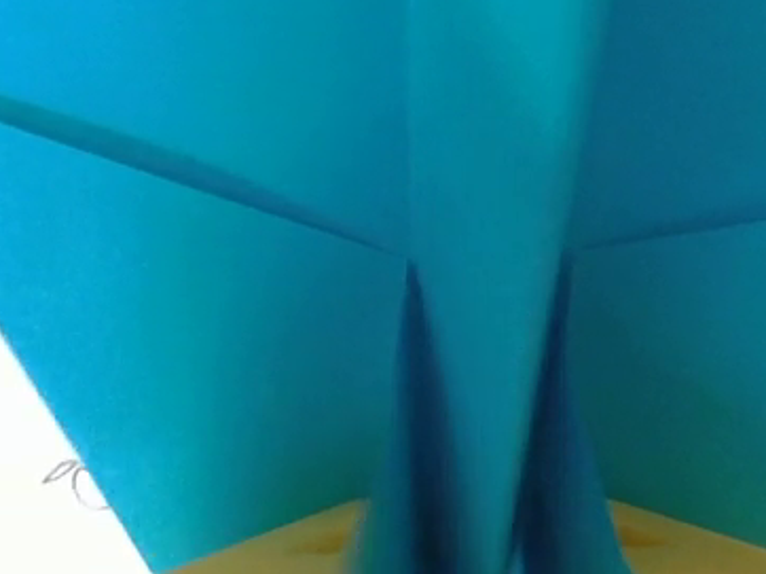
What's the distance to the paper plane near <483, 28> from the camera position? 8.6cm
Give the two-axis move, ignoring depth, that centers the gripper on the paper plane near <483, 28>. Right 0.1cm and up 5.3cm
